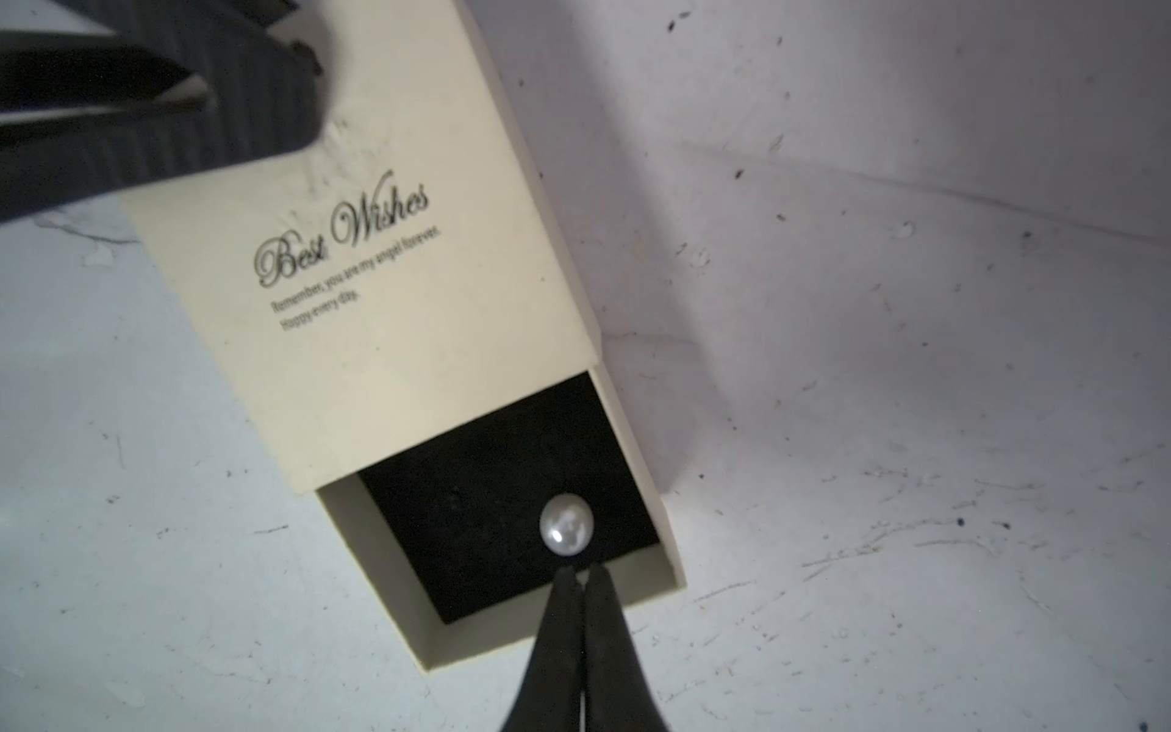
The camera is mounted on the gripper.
Hey, how wide's the pearl earring @ x=565, y=526?
a: 2.7 centimetres b: 1.5 centimetres

b

the depth at the cream jewelry box @ x=379, y=254?
a: 8.5 centimetres b: 3.9 centimetres

a

